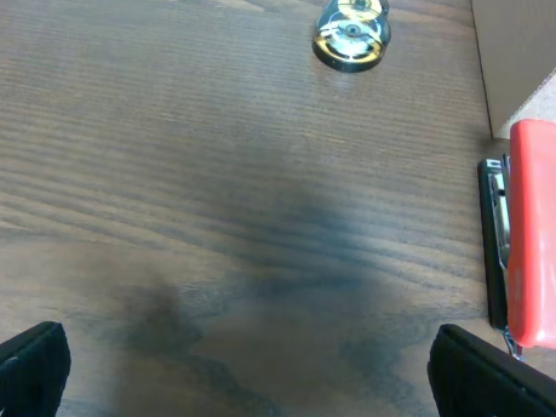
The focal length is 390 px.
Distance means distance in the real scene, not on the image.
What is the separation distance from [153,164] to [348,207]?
0.343 feet

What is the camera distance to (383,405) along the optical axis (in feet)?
0.537

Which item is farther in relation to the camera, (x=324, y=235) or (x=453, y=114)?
(x=453, y=114)

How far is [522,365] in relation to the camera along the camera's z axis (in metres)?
0.076

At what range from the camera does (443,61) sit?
10.17 inches

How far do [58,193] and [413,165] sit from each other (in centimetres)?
18.8

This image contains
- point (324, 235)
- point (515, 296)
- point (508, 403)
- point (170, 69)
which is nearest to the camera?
point (508, 403)

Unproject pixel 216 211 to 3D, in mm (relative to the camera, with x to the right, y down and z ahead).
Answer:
(-31, 1, 196)

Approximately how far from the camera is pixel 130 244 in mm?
184

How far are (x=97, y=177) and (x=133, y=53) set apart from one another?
0.300ft

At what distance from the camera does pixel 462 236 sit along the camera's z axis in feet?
0.663

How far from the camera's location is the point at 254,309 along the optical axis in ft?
0.577

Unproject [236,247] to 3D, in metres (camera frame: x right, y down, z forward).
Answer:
(-0.020, 0.019, 0.188)

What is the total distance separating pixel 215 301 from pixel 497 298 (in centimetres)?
12.7

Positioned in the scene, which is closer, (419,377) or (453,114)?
(419,377)

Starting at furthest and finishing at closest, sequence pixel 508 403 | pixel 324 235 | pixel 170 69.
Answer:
pixel 170 69
pixel 324 235
pixel 508 403

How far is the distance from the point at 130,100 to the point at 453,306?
202mm

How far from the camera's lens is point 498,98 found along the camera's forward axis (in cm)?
23.4

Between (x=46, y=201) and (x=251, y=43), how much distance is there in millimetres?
156

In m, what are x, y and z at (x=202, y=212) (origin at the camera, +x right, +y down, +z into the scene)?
(-0.038, 0.002, 0.195)

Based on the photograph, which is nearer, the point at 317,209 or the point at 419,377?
the point at 419,377

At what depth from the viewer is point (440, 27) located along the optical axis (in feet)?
0.896

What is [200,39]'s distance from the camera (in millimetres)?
250
